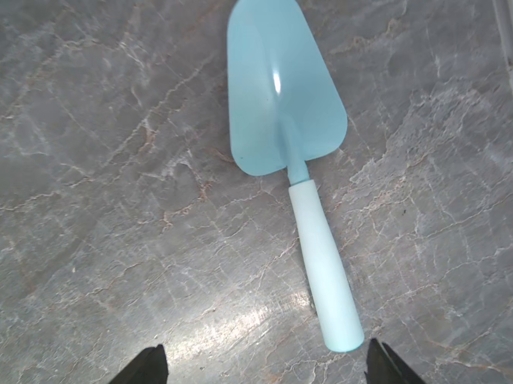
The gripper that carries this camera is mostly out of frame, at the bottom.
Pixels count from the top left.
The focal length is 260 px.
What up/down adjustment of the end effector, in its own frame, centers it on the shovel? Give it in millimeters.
67 up
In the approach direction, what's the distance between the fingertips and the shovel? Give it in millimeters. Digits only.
104
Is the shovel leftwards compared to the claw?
no
